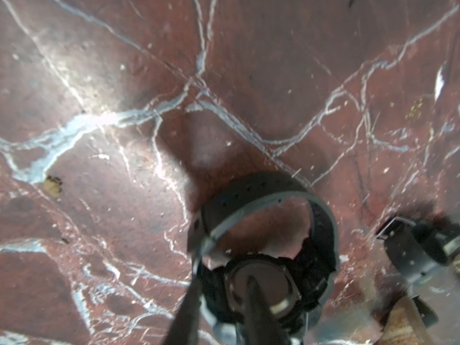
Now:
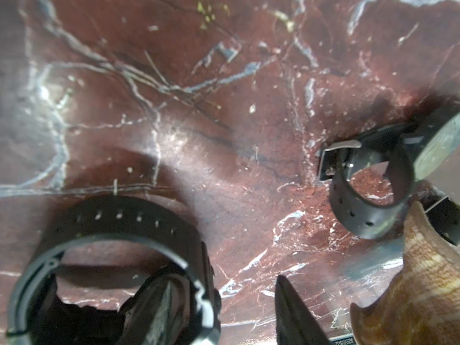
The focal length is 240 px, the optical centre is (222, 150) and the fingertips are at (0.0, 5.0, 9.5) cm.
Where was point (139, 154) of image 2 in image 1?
[325, 161]
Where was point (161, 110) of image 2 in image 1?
[356, 144]
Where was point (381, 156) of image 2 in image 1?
[415, 239]
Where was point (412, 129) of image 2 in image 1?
[439, 229]
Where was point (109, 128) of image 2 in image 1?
[329, 137]
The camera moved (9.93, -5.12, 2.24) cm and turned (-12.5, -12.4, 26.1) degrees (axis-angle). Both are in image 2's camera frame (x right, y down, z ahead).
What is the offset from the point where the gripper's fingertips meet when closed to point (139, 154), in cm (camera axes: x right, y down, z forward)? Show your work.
Same point in image 1: (325, 161)
Lens distortion: small
With the camera's turn undone = (325, 161) rotated by (12.5, 12.4, -26.1) degrees = (378, 40)
Parallax in x = 378 − 139 = 239 px
Pixels from centre = 378 − 222 = 156 px
Depth = (focal length × move right − pixels from centre × move ahead) / parallax = (240 × 9.93 − 156 × 2.24) / 239 = (2383.2 − 349.44) / 239 = 2033.76 / 239 = 8.5 cm
Right of the camera = (x − centre x) × depth / focal length = (139 − 222) × 8.5 / 240 = -2.9 cm
Down from the camera = (y − centre y) × depth / focal length = (154 − 150) × 8.5 / 240 = 0.1 cm
Offset = (right, down, depth) − fingertips = (-2.9, 0.1, 8.5) − (0.0, 5.0, 9.5) = (-2.9, -4.9, -1.0) cm
Between the fingers? no
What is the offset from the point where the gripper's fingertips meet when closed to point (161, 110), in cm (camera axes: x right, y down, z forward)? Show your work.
Same point in image 1: (356, 144)
Lens distortion: small
With the camera's turn undone = (356, 144) rotated by (12.5, 12.4, -26.1) degrees = (411, 0)
Parallax in x = 411 − 161 = 250 px
Pixels from centre = 411 − 222 = 189 px
Depth = (focal length × move right − pixels from centre × move ahead) / parallax = (240 × 9.93 − 189 × 2.24) / 250 = (2383.2 − 423.36) / 250 = 1959.84 / 250 = 7.8 cm
Right of the camera = (x − centre x) × depth / focal length = (161 − 222) × 7.8 / 240 = -2.0 cm
Down from the camera = (y − centre y) × depth / focal length = (110 − 150) × 7.8 / 240 = -1.3 cm
Offset = (right, down, depth) − fingertips = (-2.0, -1.3, 7.8) − (0.0, 5.0, 9.5) = (-2.0, -6.3, -1.7) cm
Between the fingers? no
